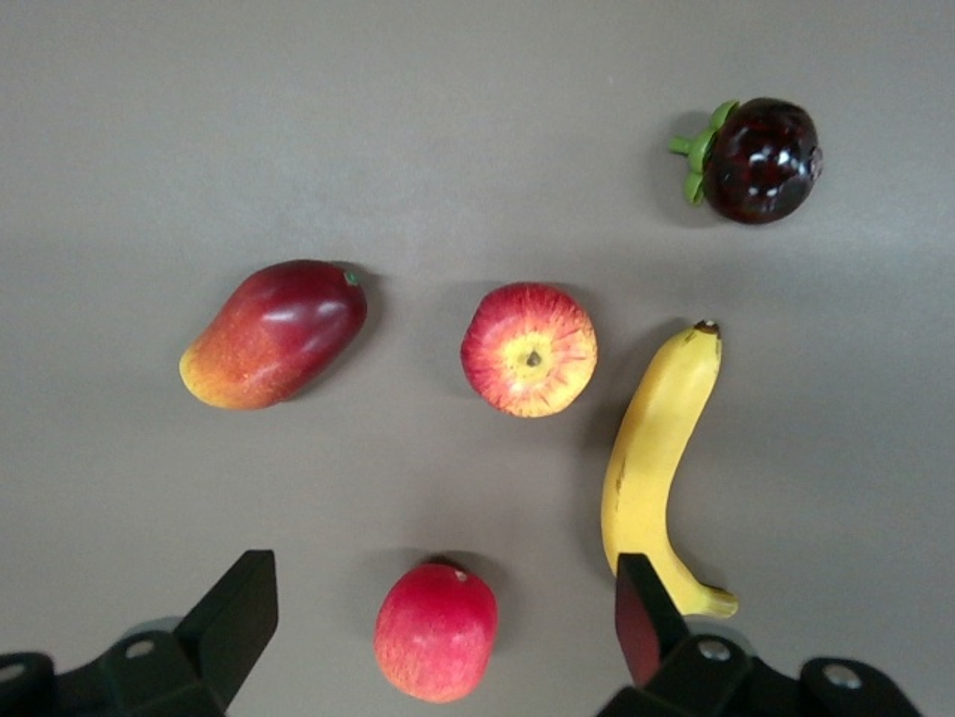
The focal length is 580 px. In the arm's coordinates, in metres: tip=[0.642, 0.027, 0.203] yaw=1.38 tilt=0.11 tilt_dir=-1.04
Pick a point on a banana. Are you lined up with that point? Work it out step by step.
Banana: pixel (672, 396)
Spot straight below the gripper: (493, 409)
Gap right in the picture ~ 0.103 m
Gap up in the picture ~ 0.017 m
Picture right, in the arm's axes = (cos(yaw), sin(yaw)) = (cos(1.38), sin(1.38)) = (0.190, 0.982)
Picture up, in the arm's axes = (-sin(yaw), cos(yaw)) = (-0.982, 0.190)
Move = gap right * picture right + gap up * picture up = 0.103 * (0.190, 0.982) + 0.017 * (-0.982, 0.190) = (0.003, 0.104) m
New position = tip + move = (0.642, 0.027) + (0.003, 0.104) = (0.645, 0.131) m
Distance to move = sqrt(0.003**2 + 0.104**2) = 0.104 m
Lined up (within 0.02 m)? 0.104 >= 0.02, so no
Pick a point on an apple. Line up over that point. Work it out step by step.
Apple: pixel (528, 347)
Spot straight below the gripper: (493, 409)
Gap right in the picture ~ 0.023 m
Gap up in the picture ~ 0.048 m
Picture right, in the arm's axes = (cos(yaw), sin(yaw)) = (cos(1.38), sin(1.38)) = (0.190, 0.982)
Picture up, in the arm's axes = (-sin(yaw), cos(yaw)) = (-0.982, 0.190)
Move = gap right * picture right + gap up * picture up = 0.023 * (0.190, 0.982) + 0.048 * (-0.982, 0.190) = (-0.043, 0.032) m
New position = tip + move = (0.642, 0.027) + (-0.043, 0.032) = (0.599, 0.059) m
Distance to move = sqrt((-0.043)**2 + 0.032**2) = 0.054 m
Lined up before moving (within 0.02 m)? 0.054 >= 0.02, so no
